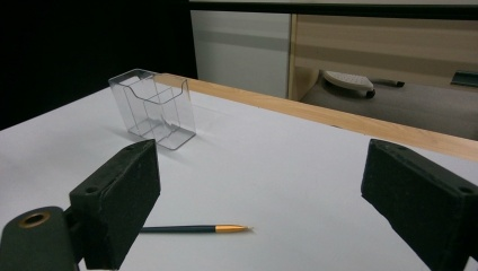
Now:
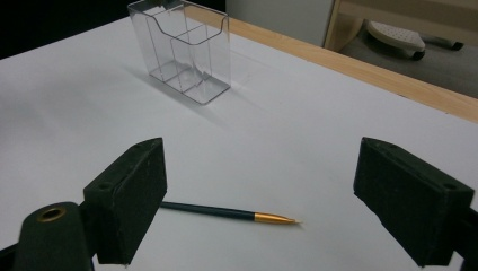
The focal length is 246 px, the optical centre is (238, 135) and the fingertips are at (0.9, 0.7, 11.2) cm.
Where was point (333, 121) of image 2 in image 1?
[279, 151]
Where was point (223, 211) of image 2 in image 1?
[189, 228]
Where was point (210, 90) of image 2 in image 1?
[179, 139]
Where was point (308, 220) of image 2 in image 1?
[258, 226]
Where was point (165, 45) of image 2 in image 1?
[139, 107]
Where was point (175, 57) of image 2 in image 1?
[148, 115]
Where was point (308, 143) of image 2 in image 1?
[259, 170]
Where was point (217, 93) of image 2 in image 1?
[184, 140]
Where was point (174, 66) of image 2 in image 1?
[148, 122]
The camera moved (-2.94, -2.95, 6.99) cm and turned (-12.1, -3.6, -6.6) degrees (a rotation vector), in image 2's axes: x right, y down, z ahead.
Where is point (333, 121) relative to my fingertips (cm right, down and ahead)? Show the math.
In image 1: (279, 151)
Lens distortion: small
With the camera's turn undone = (279, 151) rotated by (12.1, 3.6, 6.6) degrees = (296, 104)
Disparity in x = 296 - 333 = -37 px
Pixels from centre = 296 - 238 = 58 px
Depth = (focal length · move right - pixels from centre · move ahead) / disparity = (246 · (-2.94) - 58 · 6.99) / (-37) = (-723.24 - 405.42) / (-37) = -1128.66 / (-37) = 30.5 cm
Right of the camera = (x - centre x) · depth / focal length = (333 - 238) · 30.5 / 246 = 11.8 cm
Down from the camera = (y - centre y) · depth / focal length = (121 - 135) · 30.5 / 246 = -1.7 cm
From the fingertips = (right, down, depth) - fingertips = (11.8, -1.7, 30.5) - (0.9, 0.7, 11.2) = (10.9, -2.4, 19.3) cm
If I closed now, would that point be between the fingertips? no
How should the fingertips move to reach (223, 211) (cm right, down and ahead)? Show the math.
In image 1: (189, 228)
Lens distortion: small
With the camera's turn undone = (189, 228) rotated by (12.1, 3.6, 6.6) degrees = (200, 167)
Disparity in y = 167 - 211 = -44 px
Pixels from centre = 167 - 135 = 32 px
Depth = (focal length · move down - pixels from centre · move ahead) / disparity = (246 · (-2.95) - 32 · 6.99) / (-44) = (-725.7 - 223.68) / (-44) = -949.38 / (-44) = 21.6 cm
Right of the camera = (x - centre x) · depth / focal length = (223 - 238) · 21.6 / 246 = -1.3 cm
Down from the camera = (y - centre y) · depth / focal length = (211 - 135) · 21.6 / 246 = 6.7 cm
From the fingertips = (right, down, depth) - fingertips = (-1.3, 6.7, 21.6) - (0.9, 0.7, 11.2) = (-2.2, 6.0, 10.4) cm
If I closed now, would that point be between the fingertips? no
